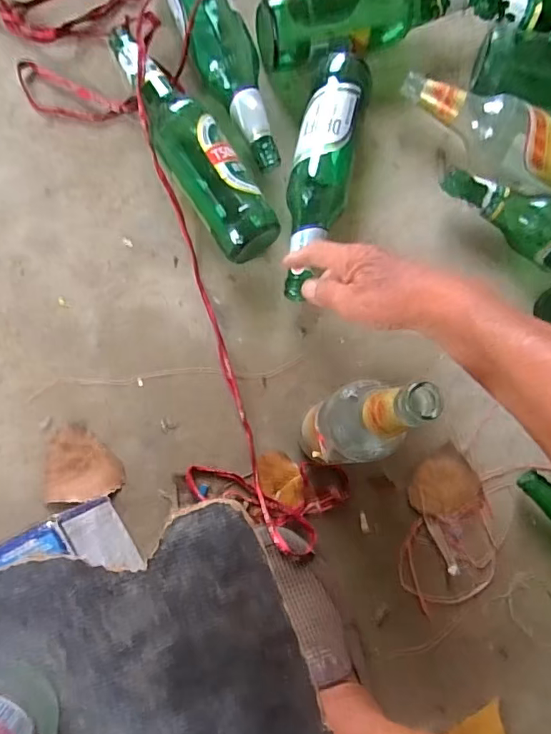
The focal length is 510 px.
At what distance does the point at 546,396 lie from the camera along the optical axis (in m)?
0.307

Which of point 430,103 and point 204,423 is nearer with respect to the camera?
point 204,423

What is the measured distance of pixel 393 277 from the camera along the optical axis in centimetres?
42.7

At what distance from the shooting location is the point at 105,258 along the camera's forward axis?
22.83 inches

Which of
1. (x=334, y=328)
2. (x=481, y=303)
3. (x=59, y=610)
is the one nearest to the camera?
(x=59, y=610)

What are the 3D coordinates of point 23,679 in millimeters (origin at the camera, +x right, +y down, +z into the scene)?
(-154, 190, 281)

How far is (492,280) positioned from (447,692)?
19.21 inches

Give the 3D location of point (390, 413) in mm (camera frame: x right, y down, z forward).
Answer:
(76, 32, 338)

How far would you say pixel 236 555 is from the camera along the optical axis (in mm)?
316

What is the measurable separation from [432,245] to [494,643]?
18.69 inches

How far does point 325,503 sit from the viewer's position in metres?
0.552

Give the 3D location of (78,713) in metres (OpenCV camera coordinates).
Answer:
(-0.122, 0.214, 0.283)

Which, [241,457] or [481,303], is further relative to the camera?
[241,457]

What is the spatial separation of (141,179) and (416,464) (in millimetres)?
449

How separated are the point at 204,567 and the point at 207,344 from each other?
0.304m

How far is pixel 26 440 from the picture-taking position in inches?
20.69

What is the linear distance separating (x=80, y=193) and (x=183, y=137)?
0.131m

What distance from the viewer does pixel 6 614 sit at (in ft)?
0.947

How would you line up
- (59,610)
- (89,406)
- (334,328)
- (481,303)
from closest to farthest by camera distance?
(59,610) < (481,303) < (89,406) < (334,328)

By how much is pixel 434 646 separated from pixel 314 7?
0.712 metres

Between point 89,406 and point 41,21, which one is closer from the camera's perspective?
point 89,406

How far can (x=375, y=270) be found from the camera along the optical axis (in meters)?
0.439

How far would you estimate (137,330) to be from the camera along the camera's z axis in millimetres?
566
